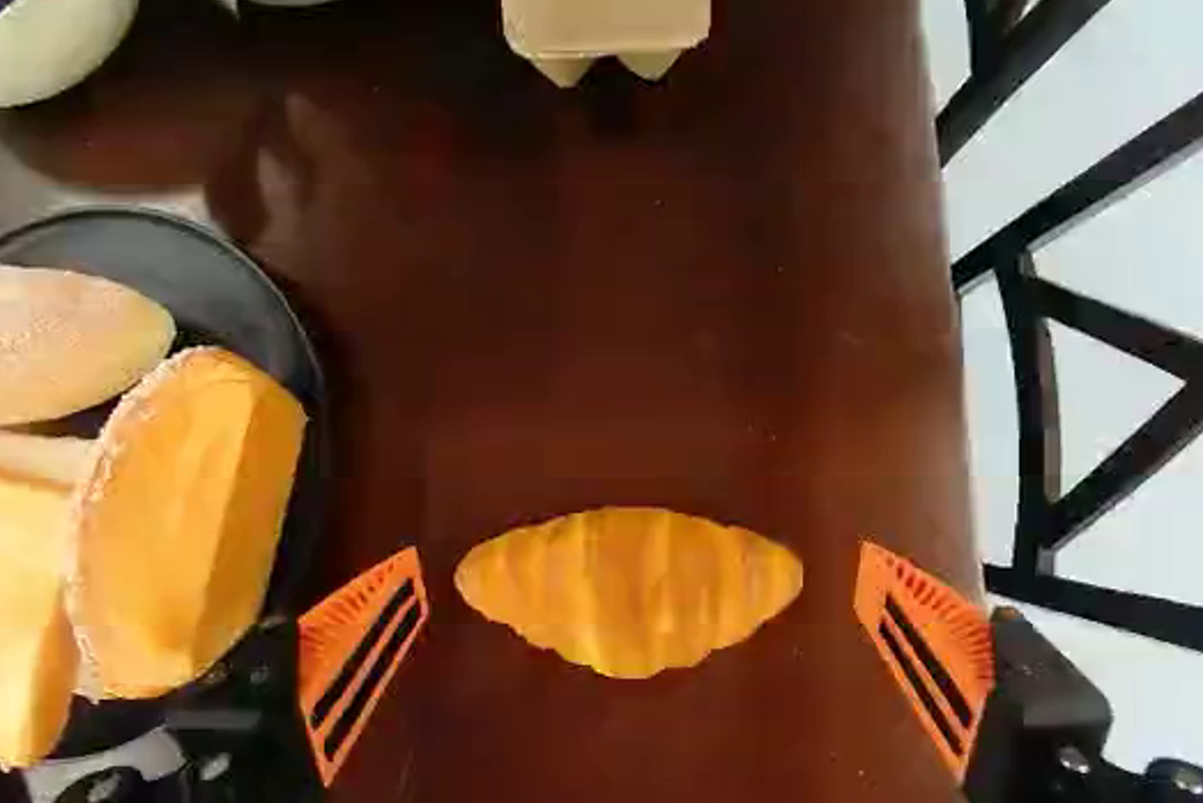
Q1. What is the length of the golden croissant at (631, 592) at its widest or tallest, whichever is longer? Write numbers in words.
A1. Fourteen centimetres.

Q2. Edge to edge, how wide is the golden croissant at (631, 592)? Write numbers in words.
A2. Seven centimetres.

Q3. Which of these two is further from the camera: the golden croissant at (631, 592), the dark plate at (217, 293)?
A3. The dark plate.

